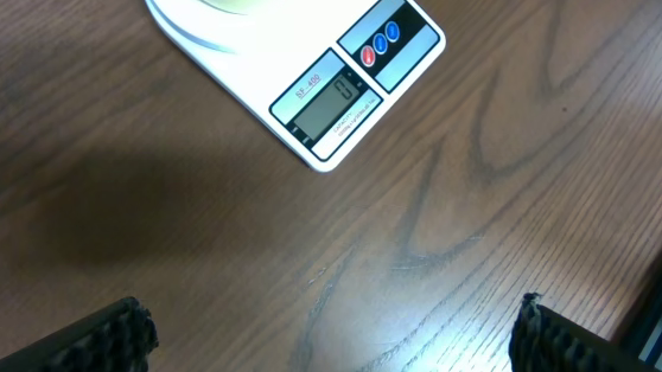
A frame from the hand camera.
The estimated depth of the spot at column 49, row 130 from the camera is 27 centimeters.
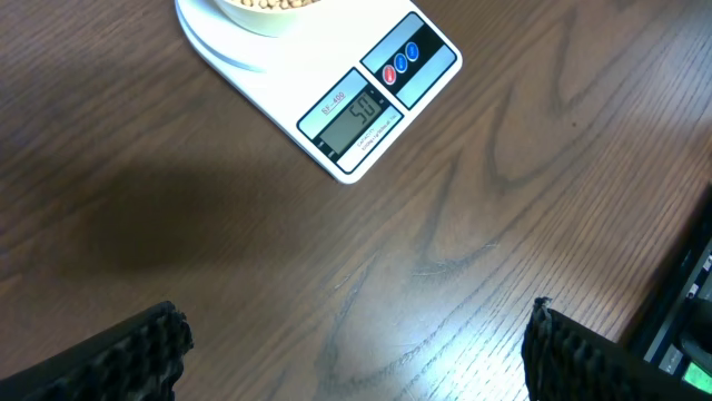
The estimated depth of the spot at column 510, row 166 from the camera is 31 centimeters.
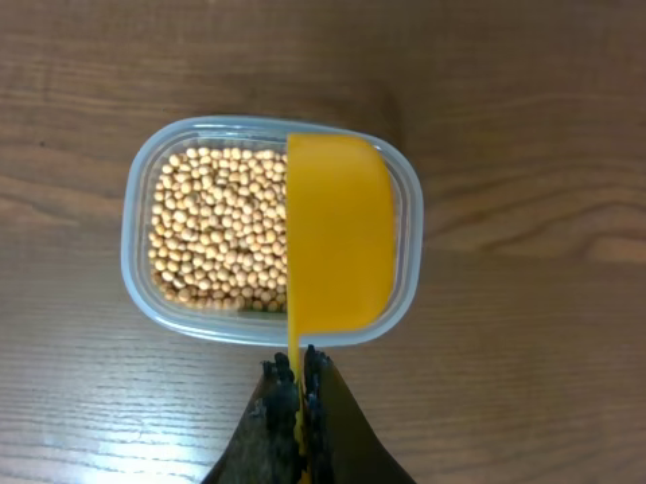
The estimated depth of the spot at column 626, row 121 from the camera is 34 centimeters.
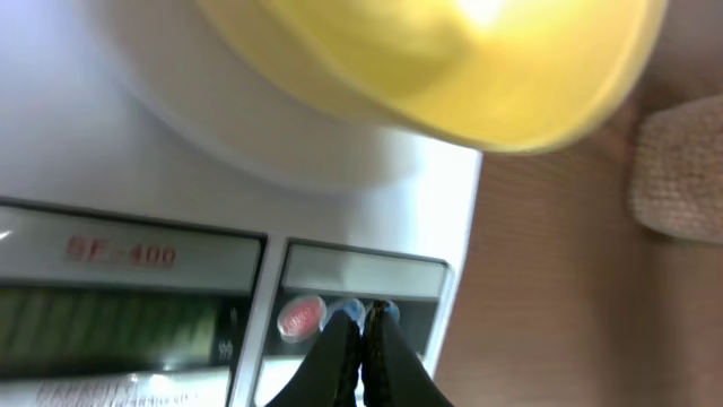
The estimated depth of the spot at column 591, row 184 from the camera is 23 centimeters.
